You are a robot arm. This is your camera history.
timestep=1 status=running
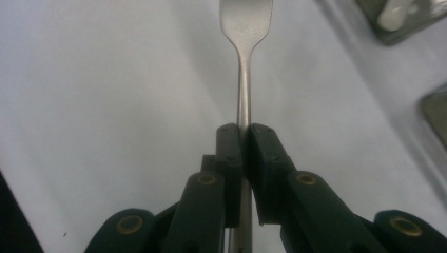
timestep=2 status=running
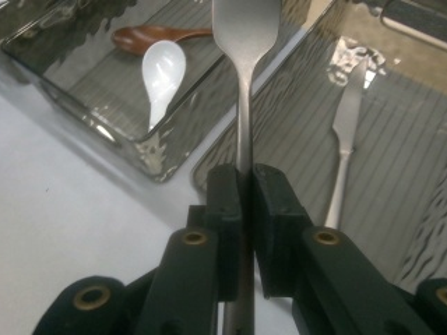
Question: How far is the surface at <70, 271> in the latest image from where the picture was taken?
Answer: 23.3 cm

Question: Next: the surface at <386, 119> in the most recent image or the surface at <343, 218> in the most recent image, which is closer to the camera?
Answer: the surface at <343, 218> in the most recent image

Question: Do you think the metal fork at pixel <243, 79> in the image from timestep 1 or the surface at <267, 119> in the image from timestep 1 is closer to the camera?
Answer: the metal fork at pixel <243, 79> in the image from timestep 1

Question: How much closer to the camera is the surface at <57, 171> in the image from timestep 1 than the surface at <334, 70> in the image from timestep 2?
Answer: 16.6 cm

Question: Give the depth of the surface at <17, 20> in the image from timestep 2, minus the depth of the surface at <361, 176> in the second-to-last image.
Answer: 11.0 cm

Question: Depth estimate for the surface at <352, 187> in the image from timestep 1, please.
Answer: 15.3 cm

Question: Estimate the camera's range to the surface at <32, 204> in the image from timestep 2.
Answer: 25.6 cm

